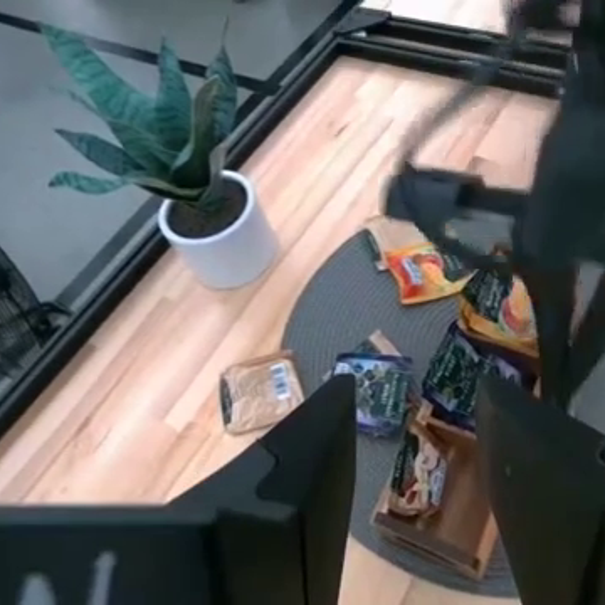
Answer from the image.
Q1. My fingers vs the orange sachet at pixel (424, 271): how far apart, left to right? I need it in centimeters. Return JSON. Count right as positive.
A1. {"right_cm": 4.0}

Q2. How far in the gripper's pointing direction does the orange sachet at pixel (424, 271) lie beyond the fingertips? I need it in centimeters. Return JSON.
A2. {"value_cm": 39.7}

